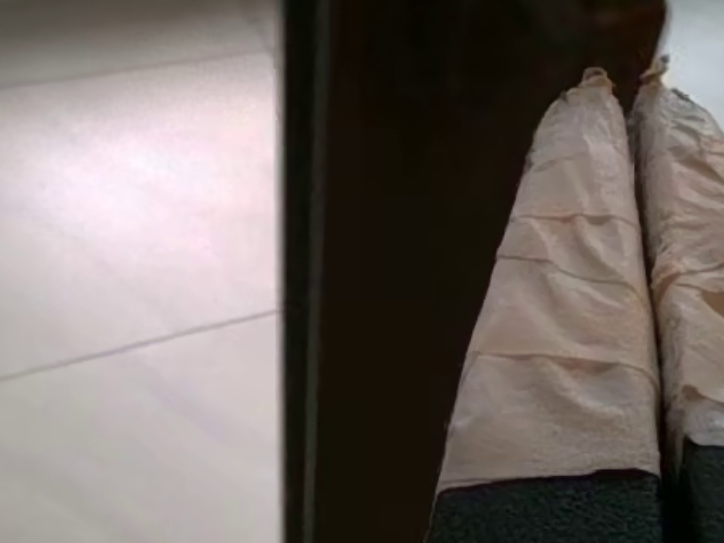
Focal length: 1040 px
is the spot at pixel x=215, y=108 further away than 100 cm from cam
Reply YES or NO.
YES.

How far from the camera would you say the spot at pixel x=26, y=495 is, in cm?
135.5 cm.

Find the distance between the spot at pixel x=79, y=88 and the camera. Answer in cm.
185.1 cm.

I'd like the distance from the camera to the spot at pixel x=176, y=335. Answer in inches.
60.7 in.

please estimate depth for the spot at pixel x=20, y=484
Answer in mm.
1366 mm.

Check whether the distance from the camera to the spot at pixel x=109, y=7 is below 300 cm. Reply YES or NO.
YES.

